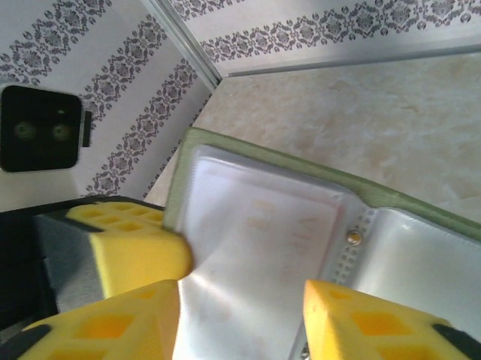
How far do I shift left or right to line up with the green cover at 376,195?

4.9 centimeters right

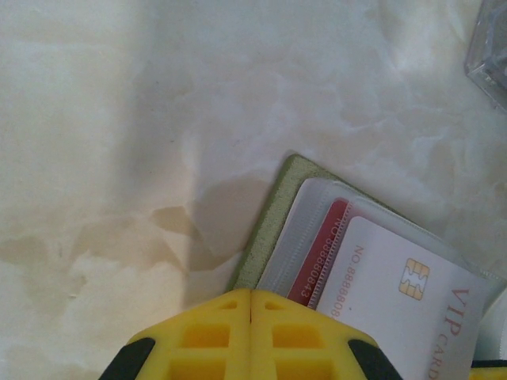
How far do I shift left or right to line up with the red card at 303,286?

1.6 centimeters right

